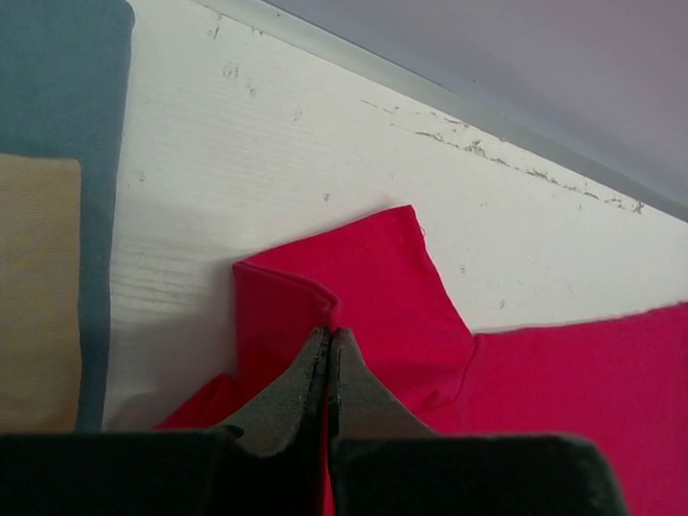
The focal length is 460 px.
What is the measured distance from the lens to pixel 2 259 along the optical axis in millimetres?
117

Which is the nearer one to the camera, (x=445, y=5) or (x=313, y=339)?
(x=313, y=339)

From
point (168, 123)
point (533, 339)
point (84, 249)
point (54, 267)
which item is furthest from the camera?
point (533, 339)

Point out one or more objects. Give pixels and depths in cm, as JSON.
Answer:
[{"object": "folded-up sleeve cloth", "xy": [375, 276], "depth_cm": 25.0}, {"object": "folded tan shirt", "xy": [21, 289], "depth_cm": 12.1}]

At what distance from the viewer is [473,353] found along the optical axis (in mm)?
291

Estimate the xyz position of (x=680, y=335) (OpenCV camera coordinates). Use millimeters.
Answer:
(339, 79, 448)

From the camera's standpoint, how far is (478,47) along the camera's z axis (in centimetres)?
26.8

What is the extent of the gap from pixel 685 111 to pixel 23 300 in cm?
39.8

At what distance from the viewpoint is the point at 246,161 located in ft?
0.703

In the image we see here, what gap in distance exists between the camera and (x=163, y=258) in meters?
0.192

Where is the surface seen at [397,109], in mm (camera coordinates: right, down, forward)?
(31, -87, 268)

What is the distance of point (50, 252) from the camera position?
127mm

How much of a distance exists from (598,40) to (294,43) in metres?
0.169

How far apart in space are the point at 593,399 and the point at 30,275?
0.381 metres

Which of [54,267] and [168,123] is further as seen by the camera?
[168,123]

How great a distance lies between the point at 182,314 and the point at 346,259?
8.6 cm

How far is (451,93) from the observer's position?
30.7cm

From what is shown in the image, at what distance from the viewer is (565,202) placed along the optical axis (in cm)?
35.9
